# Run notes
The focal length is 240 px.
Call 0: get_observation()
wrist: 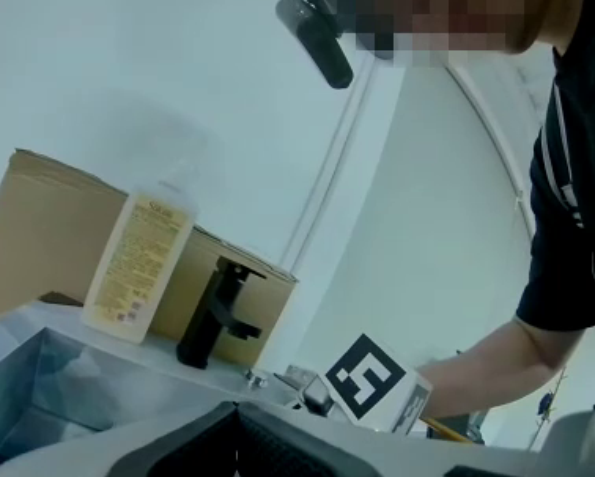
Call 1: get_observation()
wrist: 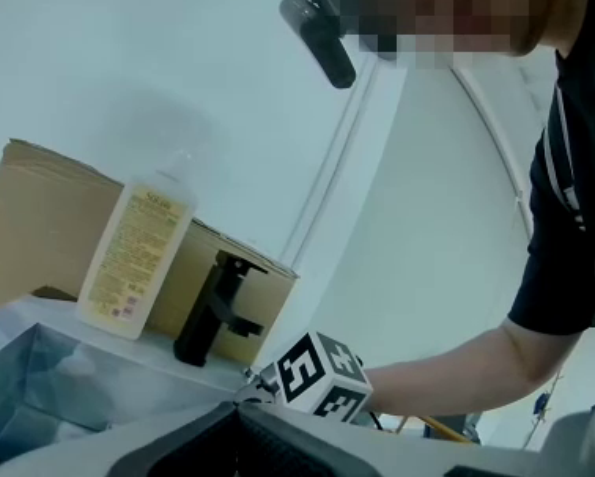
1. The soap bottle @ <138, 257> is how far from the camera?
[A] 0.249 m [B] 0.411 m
A
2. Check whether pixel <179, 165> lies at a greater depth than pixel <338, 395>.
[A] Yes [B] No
A
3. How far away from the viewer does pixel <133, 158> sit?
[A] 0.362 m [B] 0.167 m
A
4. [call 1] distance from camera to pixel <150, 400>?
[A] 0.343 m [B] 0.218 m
B
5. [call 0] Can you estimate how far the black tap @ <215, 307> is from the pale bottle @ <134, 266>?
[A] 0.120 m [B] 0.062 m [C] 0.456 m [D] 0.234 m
A
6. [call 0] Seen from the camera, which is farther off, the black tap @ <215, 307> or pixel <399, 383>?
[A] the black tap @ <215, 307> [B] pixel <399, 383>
A
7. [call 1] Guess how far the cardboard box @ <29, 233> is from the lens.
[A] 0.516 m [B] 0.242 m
B
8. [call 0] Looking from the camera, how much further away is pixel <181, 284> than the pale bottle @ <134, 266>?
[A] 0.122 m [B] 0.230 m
A
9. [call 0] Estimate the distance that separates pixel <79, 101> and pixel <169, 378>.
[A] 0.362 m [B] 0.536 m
B
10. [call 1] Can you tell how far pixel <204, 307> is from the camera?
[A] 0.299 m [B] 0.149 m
A
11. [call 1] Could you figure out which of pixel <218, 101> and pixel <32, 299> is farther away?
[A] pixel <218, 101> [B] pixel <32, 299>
A
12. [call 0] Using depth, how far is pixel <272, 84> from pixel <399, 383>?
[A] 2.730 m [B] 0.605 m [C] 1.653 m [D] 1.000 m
B
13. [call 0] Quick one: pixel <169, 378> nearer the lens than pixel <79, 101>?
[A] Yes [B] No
A
